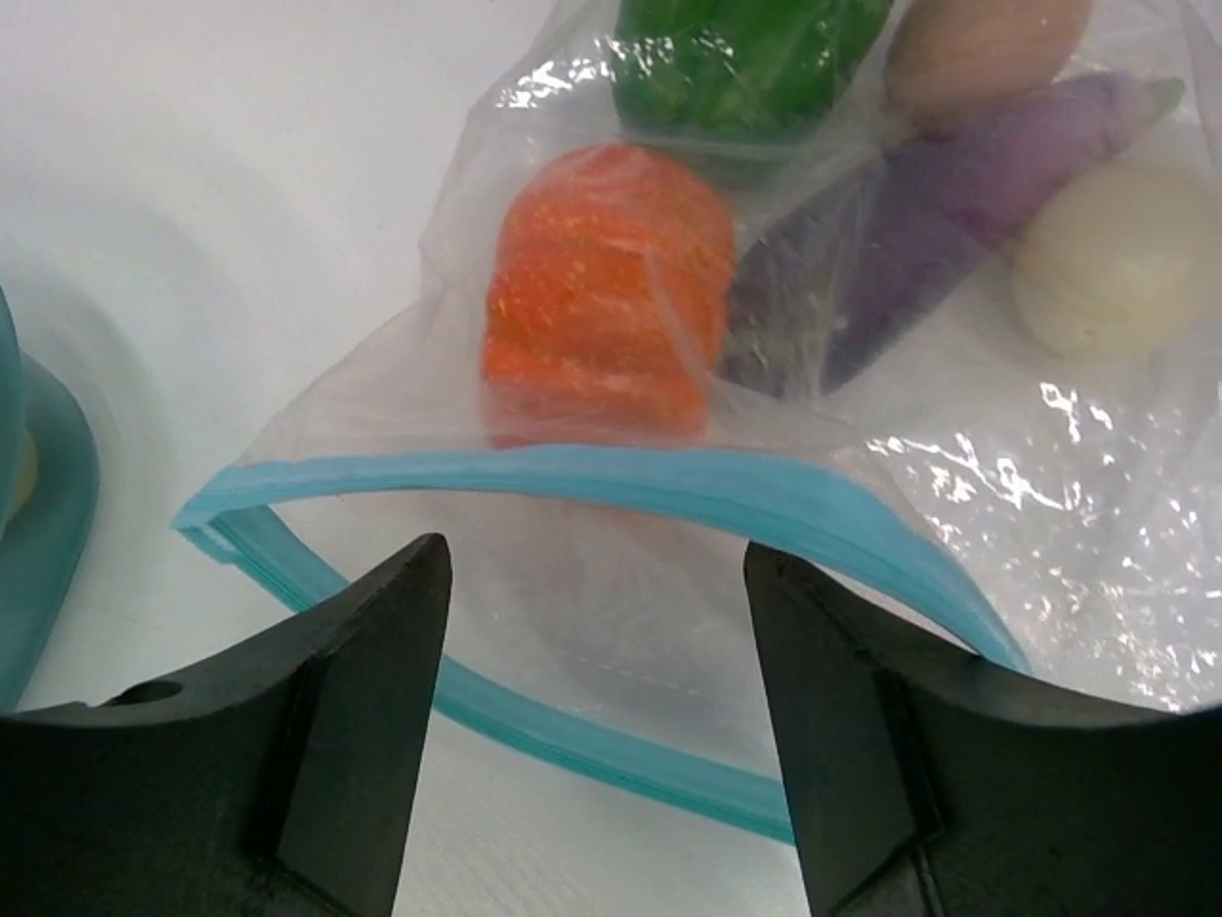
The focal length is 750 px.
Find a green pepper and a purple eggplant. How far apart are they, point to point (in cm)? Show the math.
Green pepper: pixel (711, 71), depth ~ 19.7 cm
Purple eggplant: pixel (884, 243), depth ~ 20.8 cm
Gap across the image ~ 6.6 cm
Depth gap = 20.8 - 19.7 = 1.1 cm
Total distance = sqrt(gap across the image**2 + depth gap**2) = sqrt(6.6**2 + 1.1**2) = 6.7 cm
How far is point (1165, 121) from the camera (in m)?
0.234
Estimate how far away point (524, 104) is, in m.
0.259
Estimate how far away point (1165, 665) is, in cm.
19.0
